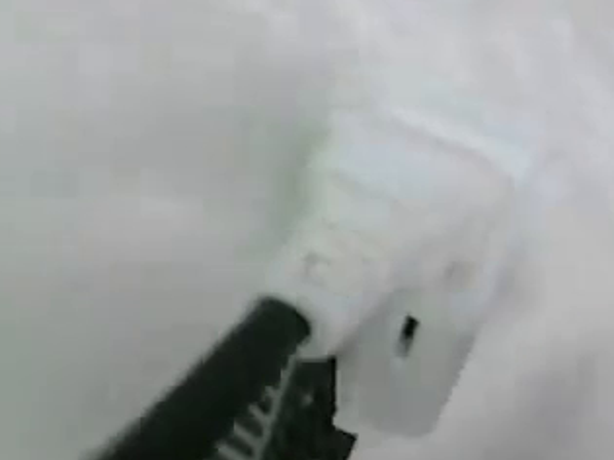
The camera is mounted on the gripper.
Prompt: How far from the camera would you say the spot at (71, 271) is?
Response: ~16 centimetres.

Prompt: how far away is the spot at (110, 244) from the spot at (537, 45)
Response: ~8 centimetres.

Prompt: How much distance separates the camera from the spot at (65, 154)?
Response: ~15 centimetres.

